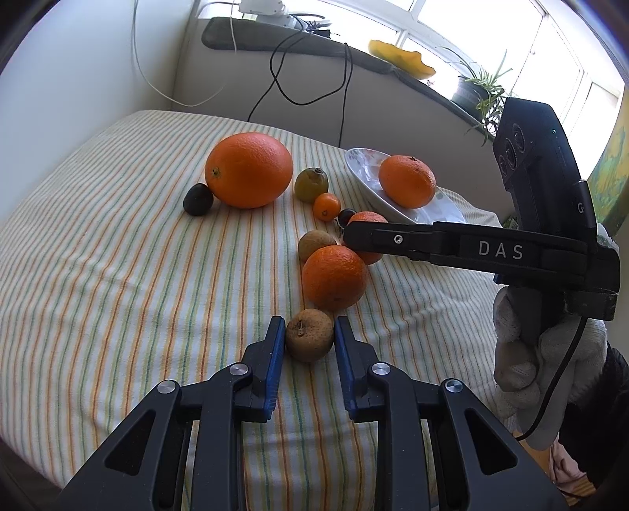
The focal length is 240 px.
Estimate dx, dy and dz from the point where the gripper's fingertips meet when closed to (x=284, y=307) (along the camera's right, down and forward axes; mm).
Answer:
(-15, -7, 11)

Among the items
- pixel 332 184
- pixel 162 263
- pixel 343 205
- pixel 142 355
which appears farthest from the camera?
pixel 332 184

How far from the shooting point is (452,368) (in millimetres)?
147

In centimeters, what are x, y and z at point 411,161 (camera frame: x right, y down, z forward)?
(11.8, -11.6, 24.7)

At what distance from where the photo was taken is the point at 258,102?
44.5cm

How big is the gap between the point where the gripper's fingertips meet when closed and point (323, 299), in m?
0.02

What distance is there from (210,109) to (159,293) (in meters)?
0.51

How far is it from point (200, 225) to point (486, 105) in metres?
0.67

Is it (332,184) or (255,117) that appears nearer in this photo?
(332,184)

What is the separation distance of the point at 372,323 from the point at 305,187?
0.13 m

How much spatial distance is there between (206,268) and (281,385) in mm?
83

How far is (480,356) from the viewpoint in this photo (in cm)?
16.4

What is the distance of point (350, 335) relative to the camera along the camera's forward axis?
103mm

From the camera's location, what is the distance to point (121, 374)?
0.264 feet

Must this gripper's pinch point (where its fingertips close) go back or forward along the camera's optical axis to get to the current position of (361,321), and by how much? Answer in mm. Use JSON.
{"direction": "forward", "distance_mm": 22}

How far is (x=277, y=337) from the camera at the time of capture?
0.10 m

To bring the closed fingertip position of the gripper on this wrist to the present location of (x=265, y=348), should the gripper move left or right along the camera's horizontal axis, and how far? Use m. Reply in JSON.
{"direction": "left", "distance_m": 0.018}

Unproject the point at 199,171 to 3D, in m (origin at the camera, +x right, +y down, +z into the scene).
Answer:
(-0.108, -0.088, 0.208)

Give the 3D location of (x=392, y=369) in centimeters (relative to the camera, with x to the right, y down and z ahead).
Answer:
(3.0, 3.9, 7.7)

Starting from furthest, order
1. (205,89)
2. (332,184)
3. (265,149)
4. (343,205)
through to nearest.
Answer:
(205,89) → (332,184) → (343,205) → (265,149)

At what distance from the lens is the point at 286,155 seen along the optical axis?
185mm

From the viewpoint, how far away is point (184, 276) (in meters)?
0.13

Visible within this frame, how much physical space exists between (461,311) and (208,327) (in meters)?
0.21

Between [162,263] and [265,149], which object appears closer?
[162,263]

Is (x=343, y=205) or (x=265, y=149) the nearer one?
(x=265, y=149)

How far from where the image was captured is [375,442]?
9.9 cm

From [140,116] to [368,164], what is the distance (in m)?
0.36
